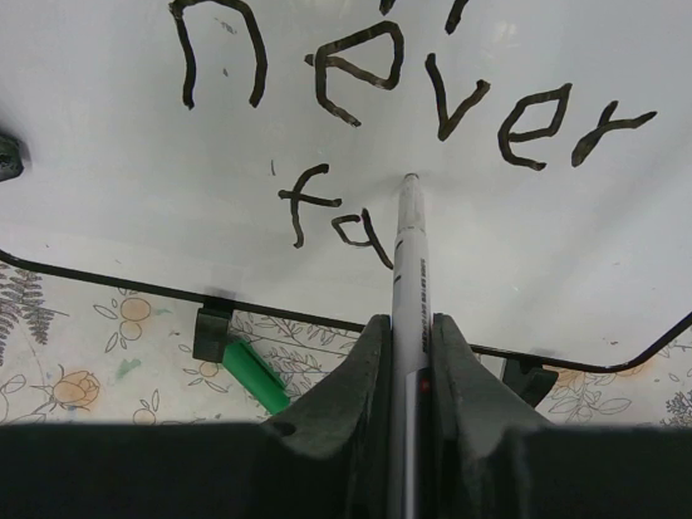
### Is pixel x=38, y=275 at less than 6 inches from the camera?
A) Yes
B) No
B

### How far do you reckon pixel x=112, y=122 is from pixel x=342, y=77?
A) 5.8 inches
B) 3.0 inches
B

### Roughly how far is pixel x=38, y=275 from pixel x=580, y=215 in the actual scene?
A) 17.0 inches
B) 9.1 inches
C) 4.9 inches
B

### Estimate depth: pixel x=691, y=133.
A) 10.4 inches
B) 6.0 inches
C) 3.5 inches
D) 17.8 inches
B

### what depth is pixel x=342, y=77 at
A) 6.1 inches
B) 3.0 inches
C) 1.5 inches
A

